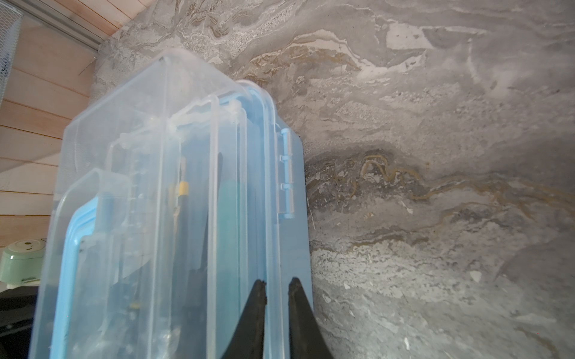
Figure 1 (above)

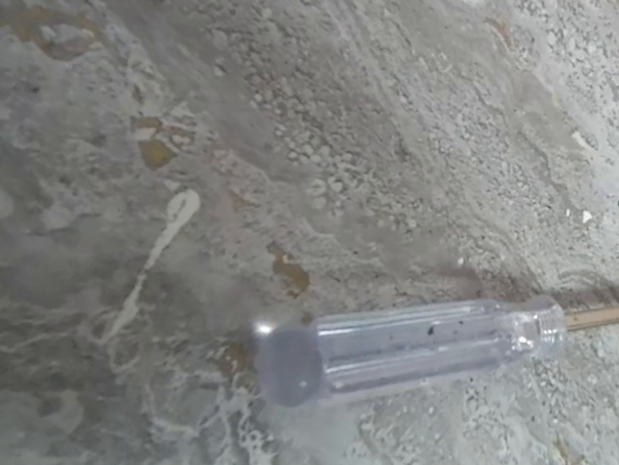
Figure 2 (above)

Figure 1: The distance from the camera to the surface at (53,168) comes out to 51.7 cm.
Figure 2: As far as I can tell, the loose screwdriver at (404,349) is 14.7 cm from the camera.
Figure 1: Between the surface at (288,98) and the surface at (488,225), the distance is 17.4 cm.
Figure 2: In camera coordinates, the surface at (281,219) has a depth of 14.4 cm.
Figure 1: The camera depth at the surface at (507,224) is 11.6 cm.
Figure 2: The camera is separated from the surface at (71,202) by 13.2 cm.
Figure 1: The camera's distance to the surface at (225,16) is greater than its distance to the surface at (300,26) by 6.6 cm.
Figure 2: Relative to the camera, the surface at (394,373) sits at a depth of 14.7 cm.
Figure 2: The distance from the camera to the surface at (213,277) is 14.0 cm.
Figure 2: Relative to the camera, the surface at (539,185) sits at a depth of 16.7 cm.
